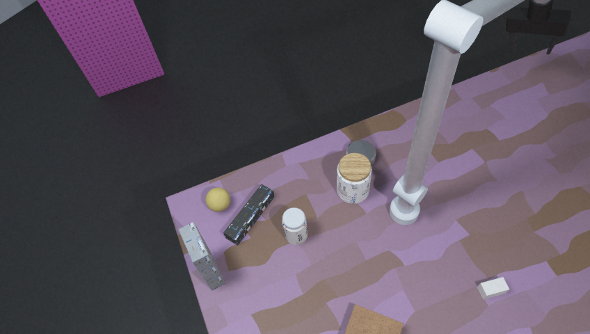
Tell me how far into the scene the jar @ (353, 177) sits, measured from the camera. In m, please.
1.138 meters.
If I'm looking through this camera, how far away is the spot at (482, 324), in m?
1.046 meters.
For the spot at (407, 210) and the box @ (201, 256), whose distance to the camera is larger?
The spot at (407, 210).
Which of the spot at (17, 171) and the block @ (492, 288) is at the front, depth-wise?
The block @ (492, 288).
